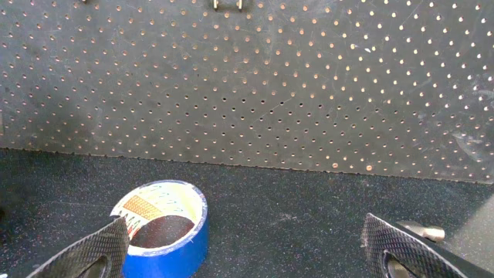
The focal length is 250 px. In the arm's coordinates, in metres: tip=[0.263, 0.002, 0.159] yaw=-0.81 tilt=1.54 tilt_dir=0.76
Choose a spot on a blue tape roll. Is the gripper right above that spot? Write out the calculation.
Blue tape roll: pixel (160, 228)
Spot straight below the gripper: below the picture
Gap right in the picture ≈ -0.087 m
Gap up in the picture ≈ 0.120 m
Picture right, in the arm's axes = (cos(yaw), sin(yaw)) = (cos(-0.81), sin(-0.81)) = (0.689, -0.724)
Picture up, in the arm's axes = (-sin(yaw), cos(yaw)) = (0.724, 0.689)
Move = gap right × picture right + gap up × picture up = -0.087 × (0.689, -0.724) + 0.120 × (0.724, 0.689) = (0.027, 0.146) m
New position = tip + move = (0.263, 0.002) + (0.027, 0.146) = (0.290, 0.148) m
Length of the move = √(0.027² + 0.146²) = 0.148 m
Lined up (within 0.02 m)? 0.148 ≥ 0.02, so no
